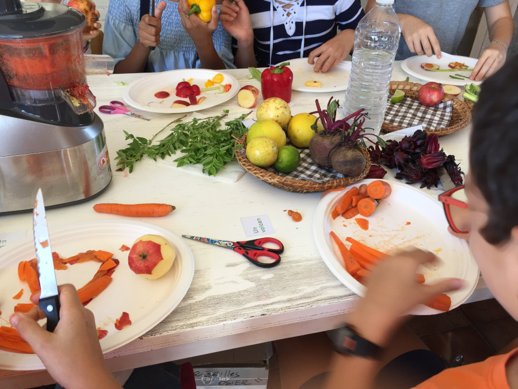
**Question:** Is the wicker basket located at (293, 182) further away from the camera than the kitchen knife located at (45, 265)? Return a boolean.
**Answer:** True

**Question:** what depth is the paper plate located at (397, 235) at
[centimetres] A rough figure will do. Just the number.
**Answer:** 93

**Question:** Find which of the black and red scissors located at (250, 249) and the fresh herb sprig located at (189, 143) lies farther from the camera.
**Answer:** fresh herb sprig

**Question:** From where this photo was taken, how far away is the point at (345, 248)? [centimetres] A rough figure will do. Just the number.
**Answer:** 87

